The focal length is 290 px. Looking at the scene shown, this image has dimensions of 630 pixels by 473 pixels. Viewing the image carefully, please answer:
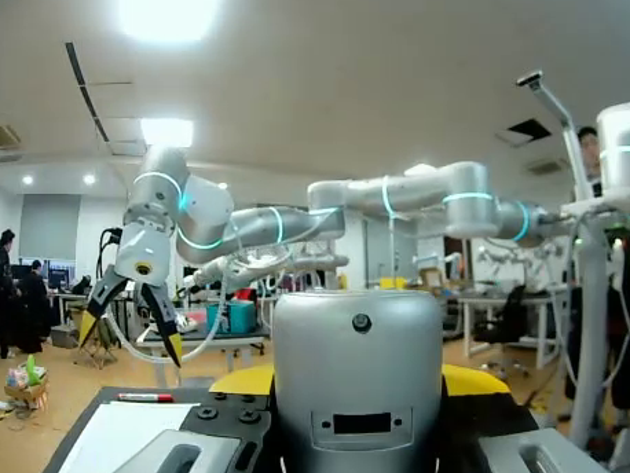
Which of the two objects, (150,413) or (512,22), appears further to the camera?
(512,22)

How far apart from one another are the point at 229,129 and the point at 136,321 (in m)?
2.983

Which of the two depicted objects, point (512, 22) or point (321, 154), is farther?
point (321, 154)

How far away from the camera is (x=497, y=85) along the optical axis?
1.935 m

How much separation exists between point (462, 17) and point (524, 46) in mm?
574

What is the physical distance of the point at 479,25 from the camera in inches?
52.73

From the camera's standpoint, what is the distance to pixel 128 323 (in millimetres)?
3939

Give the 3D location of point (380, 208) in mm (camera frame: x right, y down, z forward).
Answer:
(170, -74, 746)

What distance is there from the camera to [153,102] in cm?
230.1

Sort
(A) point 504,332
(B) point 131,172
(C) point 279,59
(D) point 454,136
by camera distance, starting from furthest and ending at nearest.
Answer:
(B) point 131,172 → (D) point 454,136 → (A) point 504,332 → (C) point 279,59

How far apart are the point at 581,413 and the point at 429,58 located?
2366mm

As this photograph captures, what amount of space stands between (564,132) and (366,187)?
2.441 ft

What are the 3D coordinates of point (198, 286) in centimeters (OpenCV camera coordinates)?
(-72.2, 29.9, 167.7)

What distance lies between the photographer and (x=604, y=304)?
1.816 ft

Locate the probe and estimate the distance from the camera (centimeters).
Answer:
(359, 411), 6.7 centimeters

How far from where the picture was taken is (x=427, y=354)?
71 millimetres

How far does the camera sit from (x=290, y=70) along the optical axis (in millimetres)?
2092

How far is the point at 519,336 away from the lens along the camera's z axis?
6.881 feet
